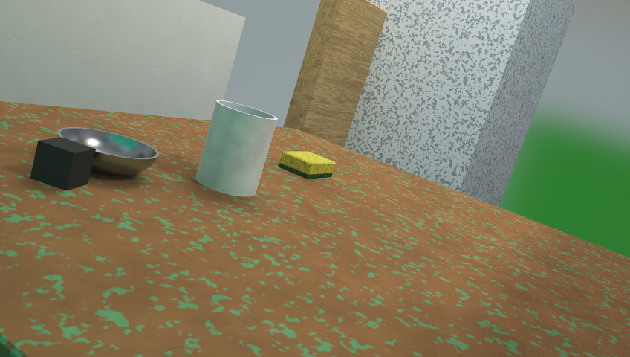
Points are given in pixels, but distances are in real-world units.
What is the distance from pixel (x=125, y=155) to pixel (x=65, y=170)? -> 136 millimeters
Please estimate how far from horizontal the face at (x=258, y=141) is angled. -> 90°
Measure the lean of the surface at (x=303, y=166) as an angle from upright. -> 1°
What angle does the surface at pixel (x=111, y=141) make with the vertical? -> 27°
